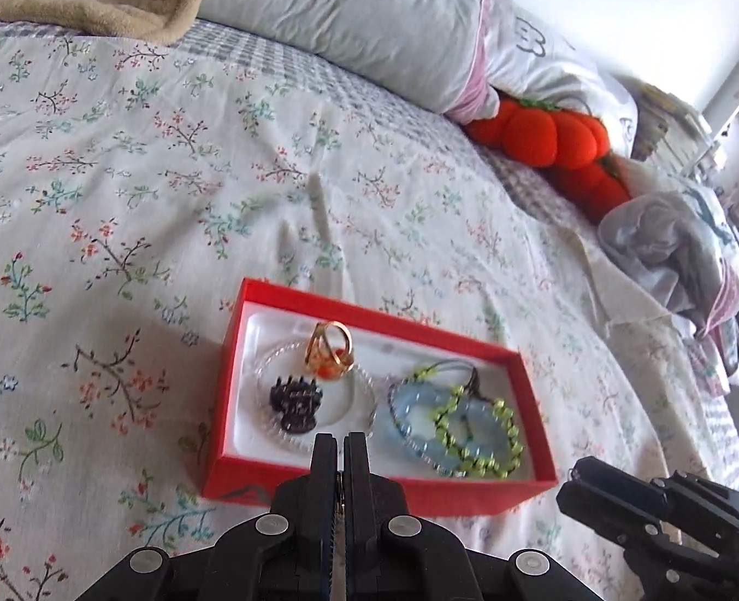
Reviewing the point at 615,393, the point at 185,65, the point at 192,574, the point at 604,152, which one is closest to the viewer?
the point at 192,574

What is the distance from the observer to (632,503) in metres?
0.15

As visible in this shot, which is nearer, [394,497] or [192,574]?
[192,574]

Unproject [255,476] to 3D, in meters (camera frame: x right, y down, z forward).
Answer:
(-0.042, 0.065, 0.135)

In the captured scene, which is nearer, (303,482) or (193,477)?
(303,482)

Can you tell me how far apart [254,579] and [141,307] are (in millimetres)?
181

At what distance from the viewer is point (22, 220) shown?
184 mm

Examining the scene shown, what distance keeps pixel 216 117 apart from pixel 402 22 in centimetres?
42.2

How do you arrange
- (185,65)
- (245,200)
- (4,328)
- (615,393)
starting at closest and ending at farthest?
1. (4,328)
2. (245,200)
3. (185,65)
4. (615,393)

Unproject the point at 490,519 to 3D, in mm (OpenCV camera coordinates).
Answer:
(79, 137, 221)

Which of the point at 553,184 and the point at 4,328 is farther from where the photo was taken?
the point at 553,184

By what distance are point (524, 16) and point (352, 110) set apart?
24.80 inches

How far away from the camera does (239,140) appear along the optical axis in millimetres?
375

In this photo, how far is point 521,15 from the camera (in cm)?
71.2

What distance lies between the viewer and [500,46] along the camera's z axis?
723 millimetres

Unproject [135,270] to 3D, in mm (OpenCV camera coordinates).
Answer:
(-139, -20, 211)

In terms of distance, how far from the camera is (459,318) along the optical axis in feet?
1.11

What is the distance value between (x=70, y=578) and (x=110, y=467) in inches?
2.24

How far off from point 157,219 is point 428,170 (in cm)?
33.4

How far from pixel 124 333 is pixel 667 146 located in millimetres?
1410

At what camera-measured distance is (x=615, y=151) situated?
2.687ft

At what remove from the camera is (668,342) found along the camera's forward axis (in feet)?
1.58

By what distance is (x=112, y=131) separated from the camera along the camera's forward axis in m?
0.31
